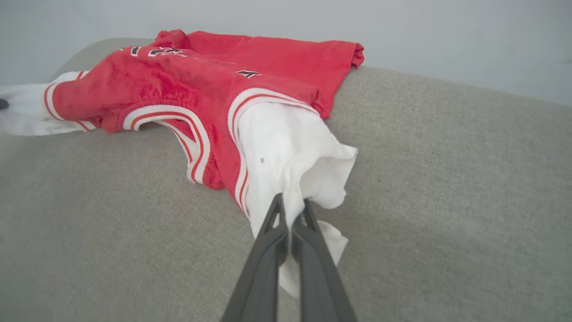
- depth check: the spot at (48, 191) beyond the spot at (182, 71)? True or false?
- true
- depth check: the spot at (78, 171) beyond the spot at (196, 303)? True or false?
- true
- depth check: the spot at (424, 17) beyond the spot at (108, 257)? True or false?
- true
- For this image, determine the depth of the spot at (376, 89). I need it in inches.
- 10.0 inches
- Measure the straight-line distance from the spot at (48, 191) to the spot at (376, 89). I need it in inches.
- 17.3 inches
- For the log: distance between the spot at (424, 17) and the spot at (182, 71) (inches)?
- 13.6 inches
